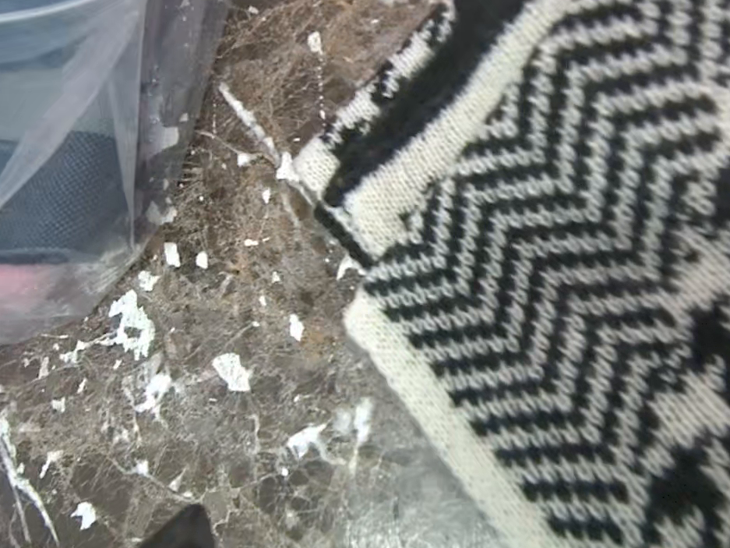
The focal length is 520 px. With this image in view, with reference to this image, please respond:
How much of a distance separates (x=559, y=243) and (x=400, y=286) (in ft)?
0.16

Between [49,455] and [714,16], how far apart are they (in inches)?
13.93

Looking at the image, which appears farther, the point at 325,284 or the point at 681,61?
the point at 325,284

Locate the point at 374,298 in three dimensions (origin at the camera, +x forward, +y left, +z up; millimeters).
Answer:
(165, -4, -7)

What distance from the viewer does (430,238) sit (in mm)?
156

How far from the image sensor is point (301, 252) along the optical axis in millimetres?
241

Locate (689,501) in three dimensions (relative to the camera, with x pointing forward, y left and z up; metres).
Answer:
(0.115, -0.077, -0.051)

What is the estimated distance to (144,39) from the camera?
0.840 ft

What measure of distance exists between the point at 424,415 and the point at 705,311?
0.08 meters

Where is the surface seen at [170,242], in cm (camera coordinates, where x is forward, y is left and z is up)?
(28.7, 9.3, 1.6)

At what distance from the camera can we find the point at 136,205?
0.28m

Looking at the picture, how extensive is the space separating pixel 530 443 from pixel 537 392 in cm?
1.3

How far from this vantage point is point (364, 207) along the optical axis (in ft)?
0.58

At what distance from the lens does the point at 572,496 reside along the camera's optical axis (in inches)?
5.12

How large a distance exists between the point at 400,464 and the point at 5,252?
199mm

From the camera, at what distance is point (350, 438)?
0.723 feet

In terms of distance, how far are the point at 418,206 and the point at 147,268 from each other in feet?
0.60

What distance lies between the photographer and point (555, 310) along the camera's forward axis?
0.451 ft

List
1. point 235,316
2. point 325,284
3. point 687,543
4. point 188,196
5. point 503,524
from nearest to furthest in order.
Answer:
point 687,543
point 503,524
point 325,284
point 235,316
point 188,196

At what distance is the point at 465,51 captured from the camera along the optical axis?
0.527 feet

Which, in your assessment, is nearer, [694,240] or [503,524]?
[694,240]

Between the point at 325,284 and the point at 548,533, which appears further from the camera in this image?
the point at 325,284

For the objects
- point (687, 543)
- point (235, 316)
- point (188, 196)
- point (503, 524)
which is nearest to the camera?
point (687, 543)
